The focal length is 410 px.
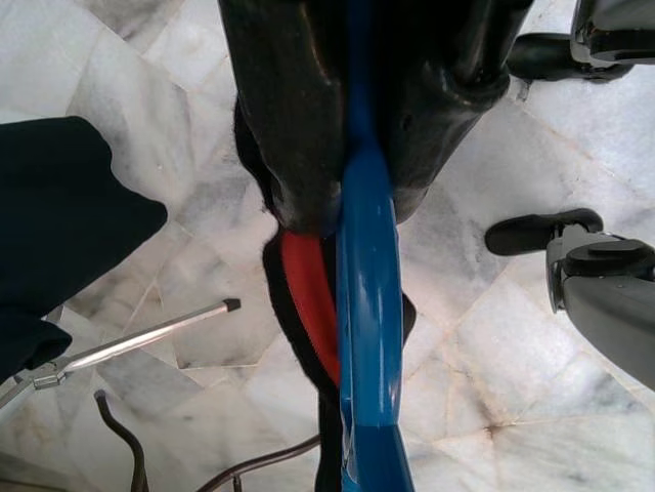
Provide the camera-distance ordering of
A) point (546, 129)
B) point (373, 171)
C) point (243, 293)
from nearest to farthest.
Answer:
point (373, 171) → point (546, 129) → point (243, 293)

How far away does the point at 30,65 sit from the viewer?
0.771 metres

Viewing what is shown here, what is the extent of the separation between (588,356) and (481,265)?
0.246 m

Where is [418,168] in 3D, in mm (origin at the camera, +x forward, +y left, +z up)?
(69, -15, 14)

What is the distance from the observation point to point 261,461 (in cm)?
78.8

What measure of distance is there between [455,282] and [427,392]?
219mm

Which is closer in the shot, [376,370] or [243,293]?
[376,370]

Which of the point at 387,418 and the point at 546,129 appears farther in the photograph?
the point at 546,129

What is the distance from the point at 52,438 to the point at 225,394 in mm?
468

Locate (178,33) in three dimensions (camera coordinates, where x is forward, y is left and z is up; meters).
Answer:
(0.712, 0.260, 0.384)

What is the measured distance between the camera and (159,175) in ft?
2.554

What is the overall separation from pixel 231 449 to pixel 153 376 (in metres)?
0.236

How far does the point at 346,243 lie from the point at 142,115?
812mm

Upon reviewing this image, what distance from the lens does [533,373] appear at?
2.380 feet

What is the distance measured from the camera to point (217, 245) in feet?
2.603

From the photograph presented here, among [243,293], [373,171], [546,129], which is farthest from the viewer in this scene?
[243,293]

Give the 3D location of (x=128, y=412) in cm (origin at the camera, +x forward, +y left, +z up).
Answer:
(91.9, 44.9, -36.0)

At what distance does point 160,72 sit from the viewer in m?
0.733

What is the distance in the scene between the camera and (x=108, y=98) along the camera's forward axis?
76.1cm

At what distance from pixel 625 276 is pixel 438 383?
478mm

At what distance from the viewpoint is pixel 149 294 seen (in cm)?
84.6

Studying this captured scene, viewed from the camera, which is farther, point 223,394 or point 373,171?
point 223,394

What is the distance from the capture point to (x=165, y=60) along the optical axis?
2.386 feet
